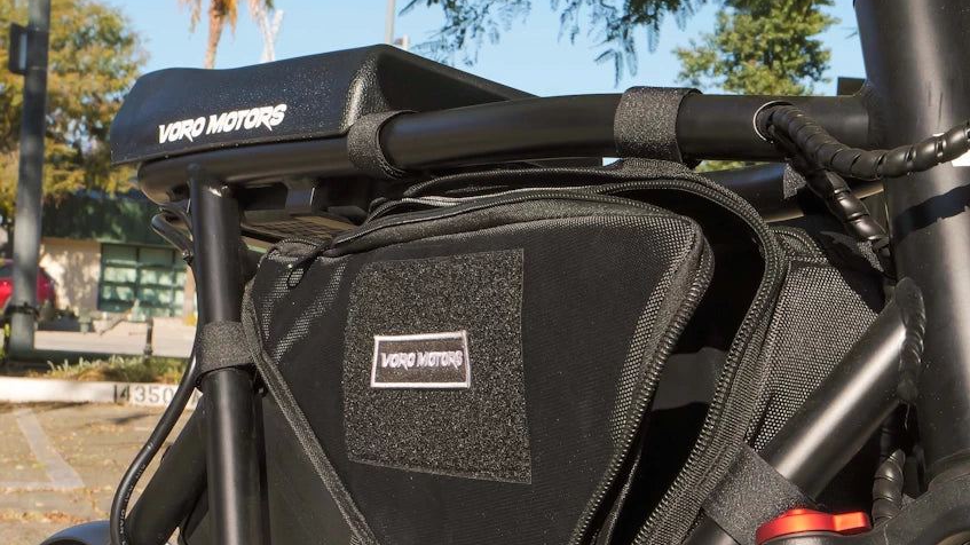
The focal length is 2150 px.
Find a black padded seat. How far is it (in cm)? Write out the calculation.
Location: (283, 100)
Edge pixels: (111, 127), (527, 93)
Span in pixels = √((527 - 111)² + (127 - 93)²) = 417 px
Actual span ≈ 22.9 cm
Depth = focal length × actual span / span in pixels = 2150 × 22.9 / 417 = 118.1 cm
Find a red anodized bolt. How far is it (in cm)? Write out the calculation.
Location: (811, 523)
Edge pixels: (756, 530), (869, 519)
Span in pixels = √((869 - 756)² + (530 - 519)²) = 114 px
Actual span ≈ 4.6 cm
Depth = focal length × actual span / span in pixels = 2150 × 4.6 / 114 = 86.8 cm
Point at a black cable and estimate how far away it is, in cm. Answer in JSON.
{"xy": [132, 482], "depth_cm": 122.7}
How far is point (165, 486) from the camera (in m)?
1.24
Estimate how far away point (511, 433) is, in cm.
98.8
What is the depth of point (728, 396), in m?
0.92
